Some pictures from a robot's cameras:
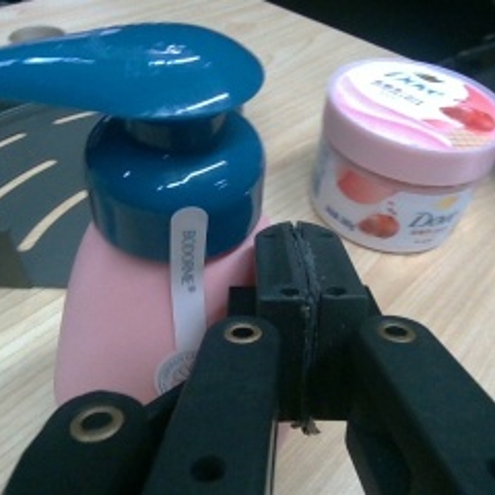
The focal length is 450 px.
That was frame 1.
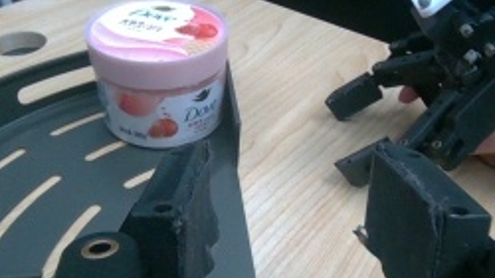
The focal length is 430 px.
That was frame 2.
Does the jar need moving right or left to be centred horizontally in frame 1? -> Left
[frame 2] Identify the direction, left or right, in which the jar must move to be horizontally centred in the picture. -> Right
